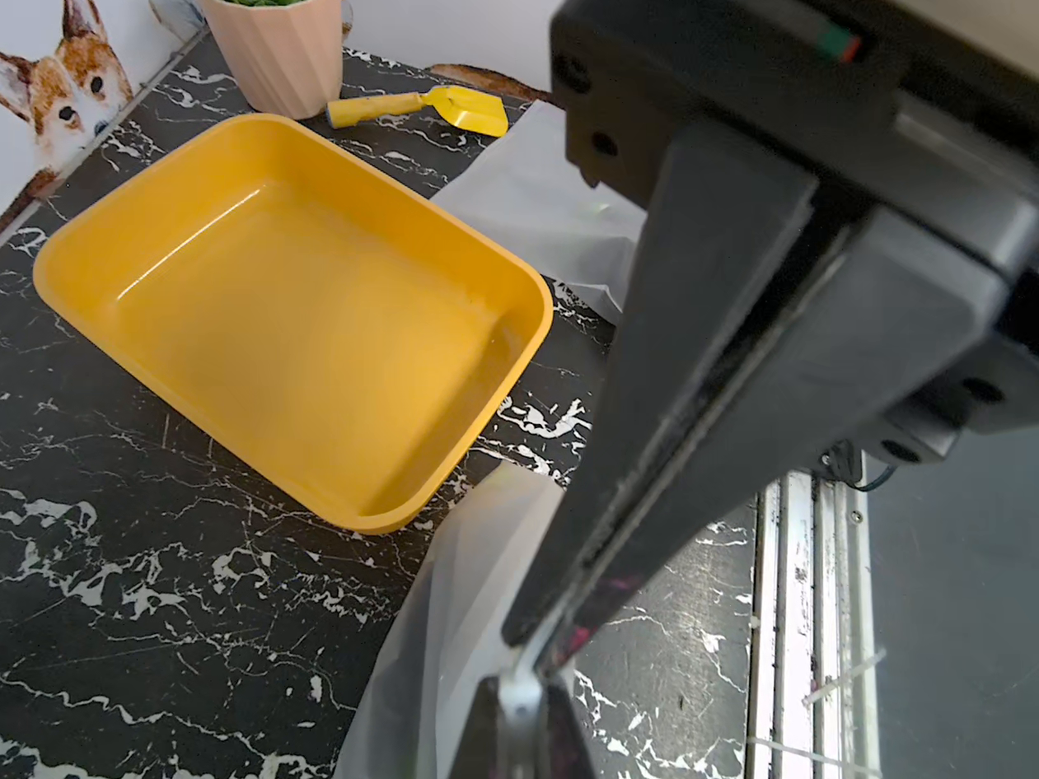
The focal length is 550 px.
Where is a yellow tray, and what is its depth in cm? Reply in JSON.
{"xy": [301, 305], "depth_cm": 49.1}
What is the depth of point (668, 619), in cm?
41.4
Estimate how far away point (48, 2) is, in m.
0.504
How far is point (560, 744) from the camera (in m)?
0.078
